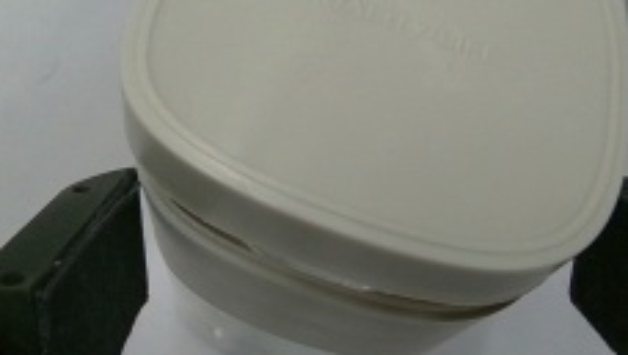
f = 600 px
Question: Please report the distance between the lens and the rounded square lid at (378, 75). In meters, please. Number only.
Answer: 0.101

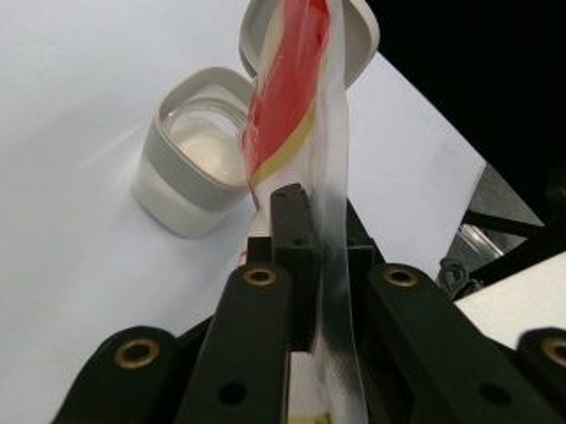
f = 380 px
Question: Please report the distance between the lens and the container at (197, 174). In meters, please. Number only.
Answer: 0.208

